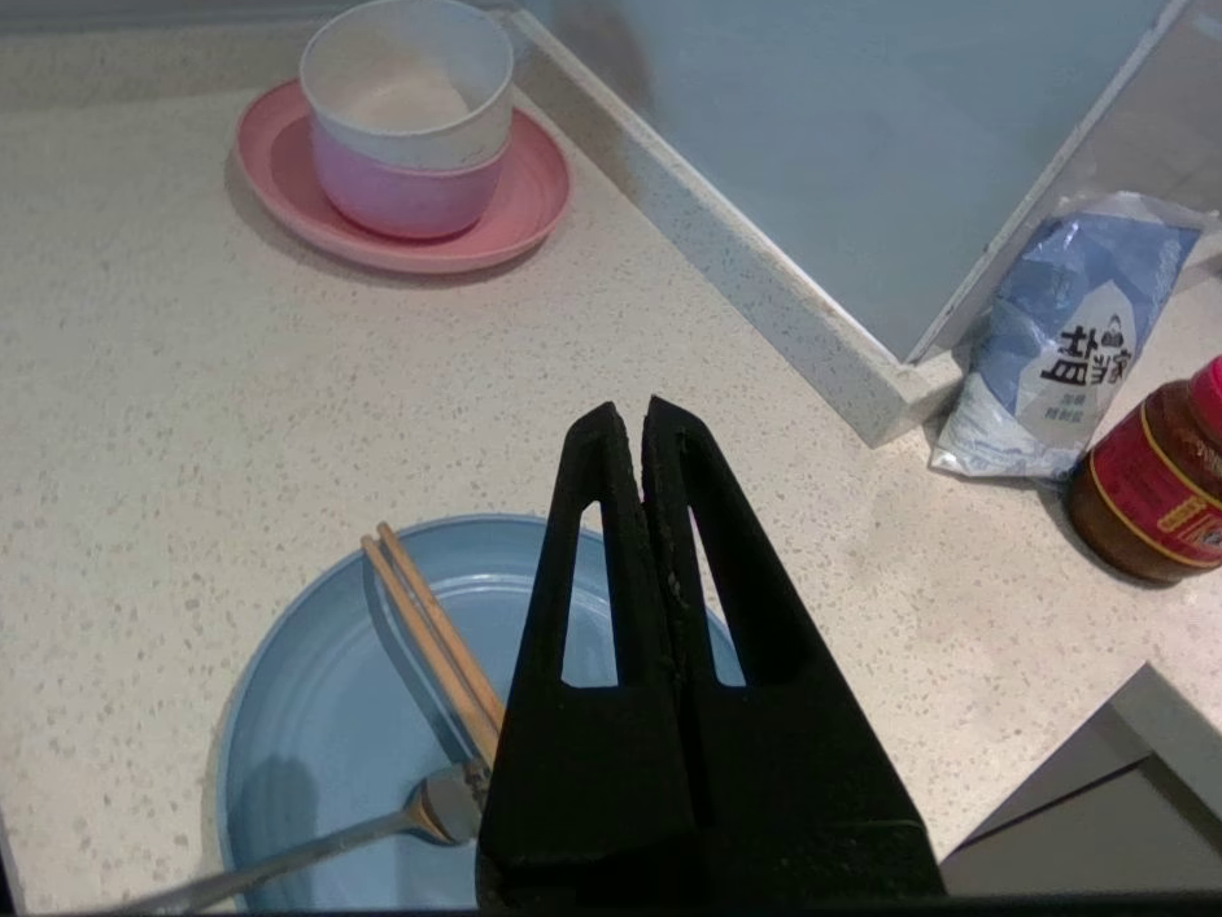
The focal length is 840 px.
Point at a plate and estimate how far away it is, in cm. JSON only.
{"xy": [343, 733], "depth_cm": 29.7}
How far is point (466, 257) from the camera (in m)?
0.461
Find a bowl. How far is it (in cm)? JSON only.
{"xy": [417, 205], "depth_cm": 45.6}
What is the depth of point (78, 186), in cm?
47.0
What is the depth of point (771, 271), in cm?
49.1
